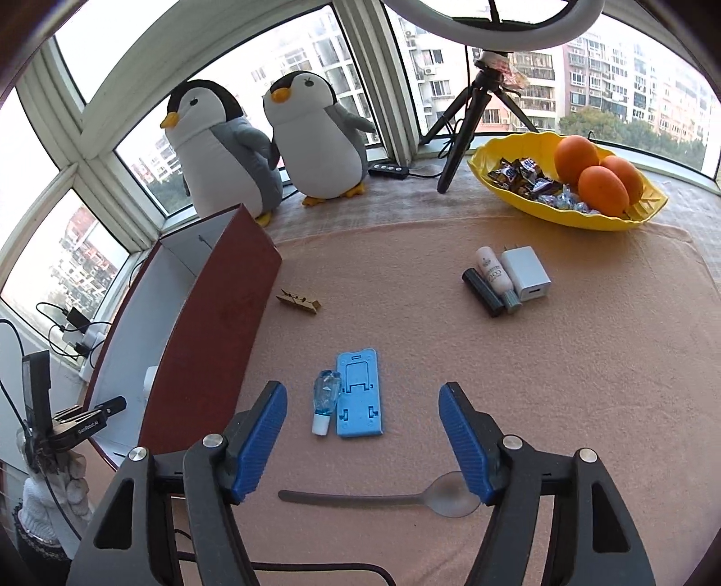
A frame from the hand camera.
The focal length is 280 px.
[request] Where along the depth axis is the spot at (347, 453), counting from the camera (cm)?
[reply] It's roughly 20.5 centimetres from the lens.
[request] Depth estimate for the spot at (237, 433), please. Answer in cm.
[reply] 7.7 centimetres.
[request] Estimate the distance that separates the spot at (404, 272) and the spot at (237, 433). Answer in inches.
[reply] Roughly 9.5 inches in a straight line.
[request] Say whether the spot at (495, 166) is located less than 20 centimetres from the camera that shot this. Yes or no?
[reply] no
